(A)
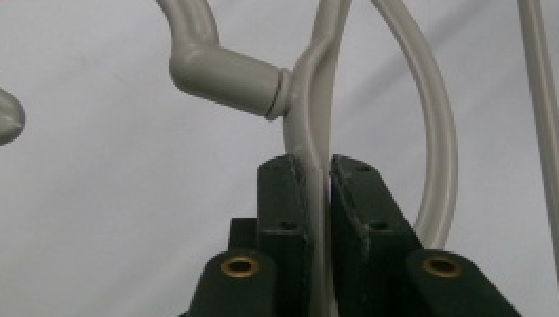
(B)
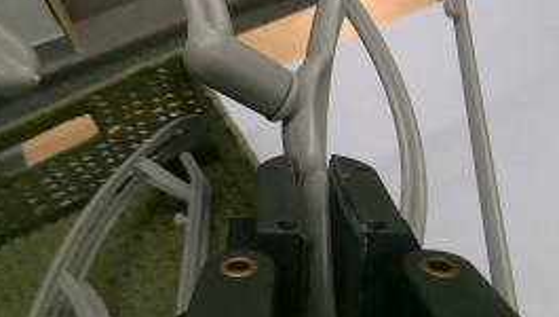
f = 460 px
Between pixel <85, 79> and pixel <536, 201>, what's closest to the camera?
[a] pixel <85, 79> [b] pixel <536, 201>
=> b
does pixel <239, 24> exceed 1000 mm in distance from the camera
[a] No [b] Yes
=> b
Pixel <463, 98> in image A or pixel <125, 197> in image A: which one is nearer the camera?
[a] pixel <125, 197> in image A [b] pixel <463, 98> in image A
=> a
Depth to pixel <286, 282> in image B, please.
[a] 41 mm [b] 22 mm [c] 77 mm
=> c
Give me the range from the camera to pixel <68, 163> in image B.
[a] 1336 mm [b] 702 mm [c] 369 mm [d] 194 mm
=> c
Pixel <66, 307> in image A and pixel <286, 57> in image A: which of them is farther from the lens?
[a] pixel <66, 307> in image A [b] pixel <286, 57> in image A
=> b
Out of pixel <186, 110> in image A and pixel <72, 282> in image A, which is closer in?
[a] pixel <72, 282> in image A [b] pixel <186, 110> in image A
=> a
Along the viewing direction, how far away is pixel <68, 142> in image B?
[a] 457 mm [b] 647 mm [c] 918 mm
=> a
